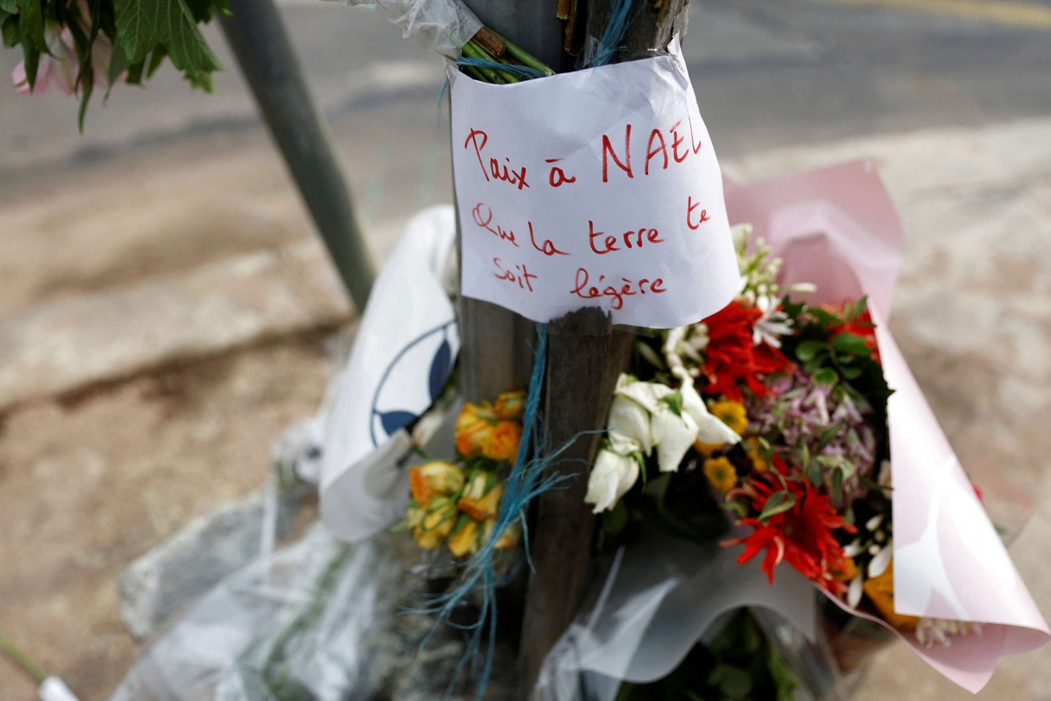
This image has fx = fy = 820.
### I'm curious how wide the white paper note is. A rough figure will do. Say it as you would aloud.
twenty-two centimetres

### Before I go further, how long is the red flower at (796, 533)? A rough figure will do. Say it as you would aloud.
twelve centimetres

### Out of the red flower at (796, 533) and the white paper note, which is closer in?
the white paper note

